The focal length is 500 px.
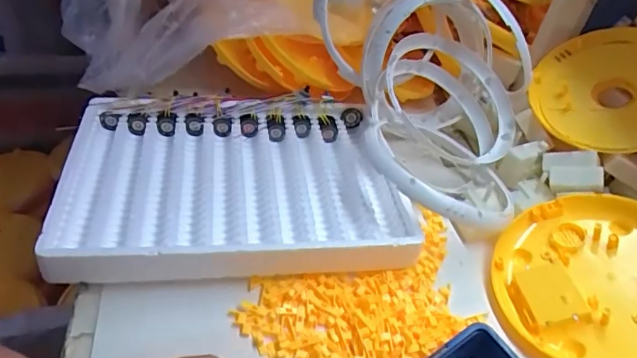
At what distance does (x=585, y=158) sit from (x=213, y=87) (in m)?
0.467

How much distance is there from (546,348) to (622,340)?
6.7 cm

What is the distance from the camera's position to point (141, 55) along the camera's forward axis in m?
0.671

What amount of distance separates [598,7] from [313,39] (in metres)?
0.376

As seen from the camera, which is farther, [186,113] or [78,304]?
[186,113]

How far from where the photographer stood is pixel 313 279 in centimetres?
47.8

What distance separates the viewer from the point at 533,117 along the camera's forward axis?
2.028 feet

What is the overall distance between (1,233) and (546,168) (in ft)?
2.993

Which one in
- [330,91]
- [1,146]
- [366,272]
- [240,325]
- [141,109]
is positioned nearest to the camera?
[240,325]

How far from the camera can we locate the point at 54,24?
106.5 cm

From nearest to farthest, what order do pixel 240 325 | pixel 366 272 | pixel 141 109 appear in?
pixel 240 325 < pixel 366 272 < pixel 141 109

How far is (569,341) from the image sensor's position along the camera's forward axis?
0.457 m

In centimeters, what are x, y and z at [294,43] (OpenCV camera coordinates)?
(-3.2, -18.2, 66.1)

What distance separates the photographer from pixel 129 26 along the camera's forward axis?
2.146ft

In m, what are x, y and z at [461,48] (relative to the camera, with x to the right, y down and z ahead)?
(0.194, -0.178, 0.671)

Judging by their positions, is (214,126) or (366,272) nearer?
(366,272)

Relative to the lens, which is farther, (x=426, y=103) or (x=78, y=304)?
(x=426, y=103)

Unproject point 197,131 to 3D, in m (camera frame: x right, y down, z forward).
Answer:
(-0.148, -0.059, 0.604)

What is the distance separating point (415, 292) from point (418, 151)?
234mm

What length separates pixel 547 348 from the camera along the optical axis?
0.448 metres

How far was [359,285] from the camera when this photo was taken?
473 millimetres

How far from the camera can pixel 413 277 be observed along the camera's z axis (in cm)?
48.8

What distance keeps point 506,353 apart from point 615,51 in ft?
1.492
